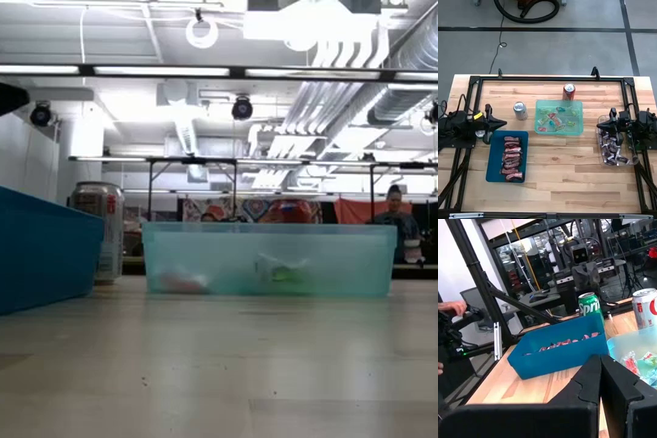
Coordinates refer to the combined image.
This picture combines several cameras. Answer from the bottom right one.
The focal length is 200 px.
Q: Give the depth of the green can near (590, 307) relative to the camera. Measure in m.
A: 0.61 meters
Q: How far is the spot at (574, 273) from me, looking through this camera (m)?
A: 0.56 meters
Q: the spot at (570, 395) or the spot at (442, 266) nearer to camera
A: the spot at (570, 395)
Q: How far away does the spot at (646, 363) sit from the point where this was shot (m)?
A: 0.37 meters
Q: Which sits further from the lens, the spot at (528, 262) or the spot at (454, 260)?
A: the spot at (528, 262)
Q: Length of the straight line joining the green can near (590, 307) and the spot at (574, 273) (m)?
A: 0.12 meters
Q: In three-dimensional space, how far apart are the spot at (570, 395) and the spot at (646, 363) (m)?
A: 0.36 meters
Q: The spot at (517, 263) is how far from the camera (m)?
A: 3.59 meters
